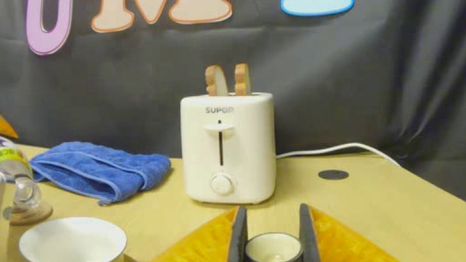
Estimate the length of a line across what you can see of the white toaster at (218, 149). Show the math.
Real span ≈ 14.2 cm
Edge pixels: (182, 151), (274, 147)
Span in pixels = √((274 - 182)² + (151 - 147)²) = 92 px
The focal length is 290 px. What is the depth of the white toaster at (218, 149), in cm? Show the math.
Distance from the camera = focal length · real span / span in pixels = 290 · 14.2 / 92 = 44.8 cm
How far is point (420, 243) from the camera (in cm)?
26.7
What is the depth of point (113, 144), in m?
0.733
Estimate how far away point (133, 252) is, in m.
0.256
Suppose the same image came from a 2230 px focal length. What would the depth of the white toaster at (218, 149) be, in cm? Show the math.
Distance from the camera = focal length · real span / span in pixels = 2230 · 14.2 / 92 = 344.2 cm
